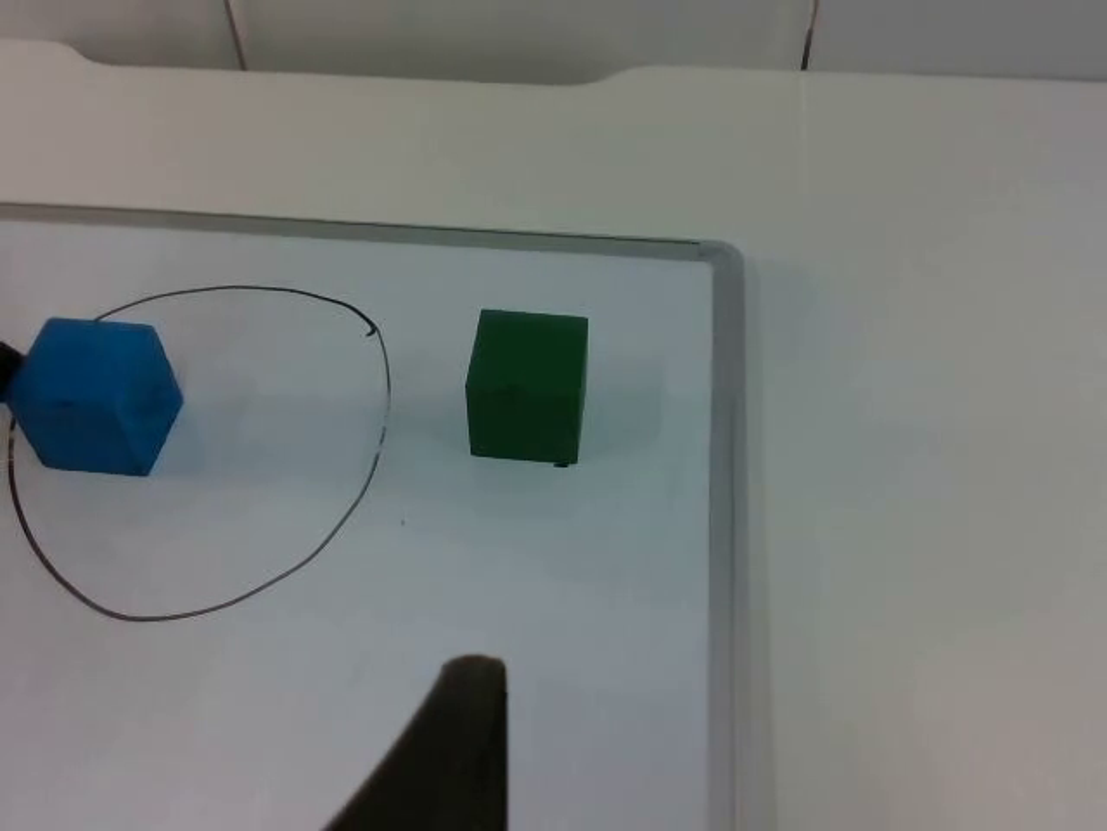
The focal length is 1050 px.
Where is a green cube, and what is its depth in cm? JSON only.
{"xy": [528, 386], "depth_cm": 44.9}
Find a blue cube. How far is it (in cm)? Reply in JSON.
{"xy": [95, 395], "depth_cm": 44.5}
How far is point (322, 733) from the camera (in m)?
0.399
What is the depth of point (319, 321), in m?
0.553
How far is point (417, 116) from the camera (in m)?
0.687
